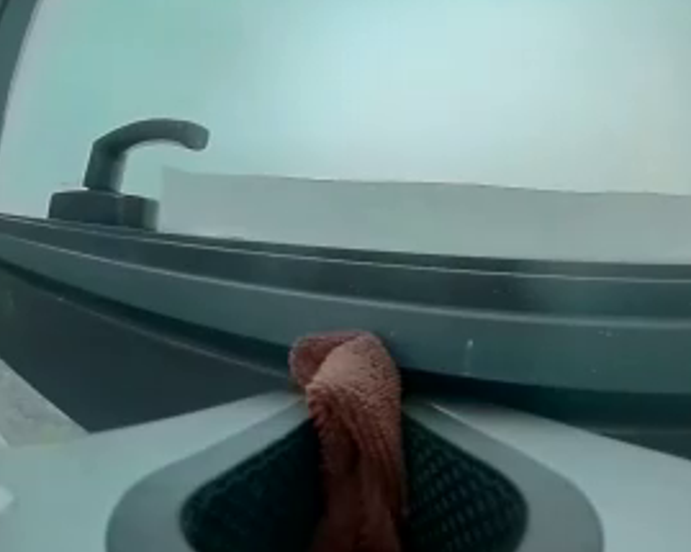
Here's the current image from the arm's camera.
- Which is closer to where the photo was taken from, point (625, 68) or point (104, 252)?
- Point (625, 68)
- I want to know how far point (62, 62) is from the camera.
- 13.9 in
- Say the depth of point (481, 139).
- 6.5 in
- What is the distance between the camera and point (437, 98)?
- 6.8 in
- distance camera point (443, 150)
- 6.8 in
- How distant is point (443, 150) from point (62, 62)?
- 17.8 in
- depth from camera for point (399, 178)
- 7.1 in
